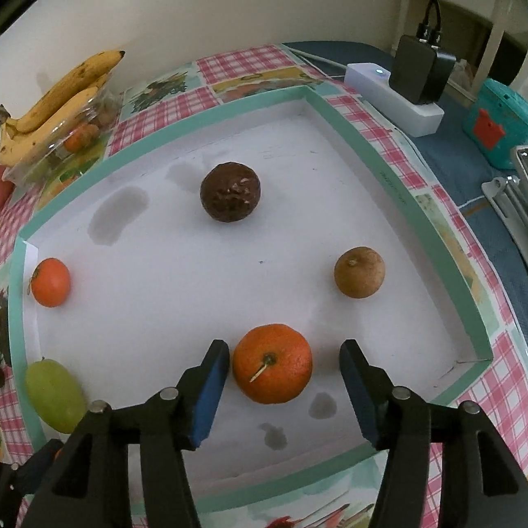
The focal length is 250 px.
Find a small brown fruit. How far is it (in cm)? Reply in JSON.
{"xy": [359, 272], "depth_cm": 11.5}
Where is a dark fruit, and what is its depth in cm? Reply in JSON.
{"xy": [231, 192], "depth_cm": 12.5}
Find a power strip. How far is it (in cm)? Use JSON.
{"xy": [394, 98], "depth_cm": 17.5}
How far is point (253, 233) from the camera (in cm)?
14.7
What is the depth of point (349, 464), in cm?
8.4
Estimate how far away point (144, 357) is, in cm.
12.5
